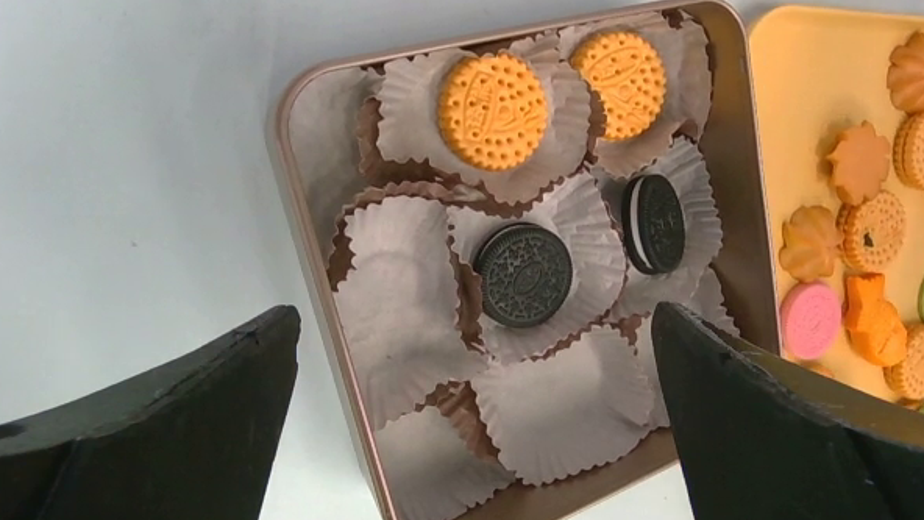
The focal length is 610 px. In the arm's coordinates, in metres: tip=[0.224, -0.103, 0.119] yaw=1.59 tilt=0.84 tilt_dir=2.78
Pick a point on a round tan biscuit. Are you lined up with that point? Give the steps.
Round tan biscuit: pixel (620, 64)
Where the gripper would land if lowered vertically: (375, 261)
Gap right in the image ≈ 0.108 m
Gap up in the image ≈ 0.082 m
Image right, in the arm's axes = (cos(yaw), sin(yaw)) = (cos(1.59), sin(1.59)) = (-0.019, 1.000)
Image up, in the arm's axes = (-sin(yaw), cos(yaw)) = (-1.000, -0.019)
Move = gap right × image right + gap up × image up = 0.108 × (-0.019, 1.000) + 0.082 × (-1.000, -0.019) = (-0.084, 0.106) m
New position = tip + move = (0.224, -0.103) + (-0.084, 0.106) = (0.140, 0.003) m
Distance to move = √((-0.084)² + 0.106²) = 0.135 m
Lined up (within 0.02 m)? 0.135 ≥ 0.02, so no
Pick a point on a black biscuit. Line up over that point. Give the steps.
Black biscuit: pixel (523, 263)
Where the gripper would land if lowered vertically: (375, 261)
Gap right in the image ≈ 0.061 m
Gap up in the image ≈ -0.003 m
Image right, in the arm's axes = (cos(yaw), sin(yaw)) = (cos(1.59), sin(1.59)) = (-0.019, 1.000)
Image up, in the arm's axes = (-sin(yaw), cos(yaw)) = (-1.000, -0.019)
Move = gap right × image right + gap up × image up = 0.061 × (-0.019, 1.000) + (-0.003) × (-1.000, -0.019) = (0.002, 0.061) m
New position = tip + move = (0.224, -0.103) + (0.002, 0.061) = (0.226, -0.042) m
Distance to move = √(0.002² + 0.061²) = 0.061 m
Lined up before the move (within 0.02 m)? 0.061 ≥ 0.02, so no
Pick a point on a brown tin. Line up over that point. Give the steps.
Brown tin: pixel (515, 512)
Where the gripper would land if lowered vertically: (375, 261)
Gap right in the image ≈ 0.046 m
Gap up in the image ≈ -0.100 m
Image right, in the arm's axes = (cos(yaw), sin(yaw)) = (cos(1.59), sin(1.59)) = (-0.019, 1.000)
Image up, in the arm's axes = (-sin(yaw), cos(yaw)) = (-1.000, -0.019)
Move = gap right × image right + gap up × image up = 0.046 × (-0.019, 1.000) + (-0.100) × (-1.000, -0.019) = (0.099, 0.048) m
New position = tip + move = (0.224, -0.103) + (0.099, 0.048) = (0.323, -0.055) m
Distance to move = √(0.099² + 0.048²) = 0.110 m
Lined up before the move (within 0.02 m)? 0.110 ≥ 0.02, so no
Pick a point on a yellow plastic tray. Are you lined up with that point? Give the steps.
Yellow plastic tray: pixel (821, 60)
Where the gripper would land if lowered vertically: (375, 261)
Gap right in the image ≈ 0.248 m
Gap up in the image ≈ 0.095 m
Image right, in the arm's axes = (cos(yaw), sin(yaw)) = (cos(1.59), sin(1.59)) = (-0.019, 1.000)
Image up, in the arm's axes = (-sin(yaw), cos(yaw)) = (-1.000, -0.019)
Move = gap right × image right + gap up × image up = 0.248 × (-0.019, 1.000) + 0.095 × (-1.000, -0.019) = (-0.100, 0.246) m
New position = tip + move = (0.224, -0.103) + (-0.100, 0.246) = (0.124, 0.143) m
Distance to move = √((-0.100)² + 0.246²) = 0.266 m
Lined up (within 0.02 m)? 0.266 ≥ 0.02, so no
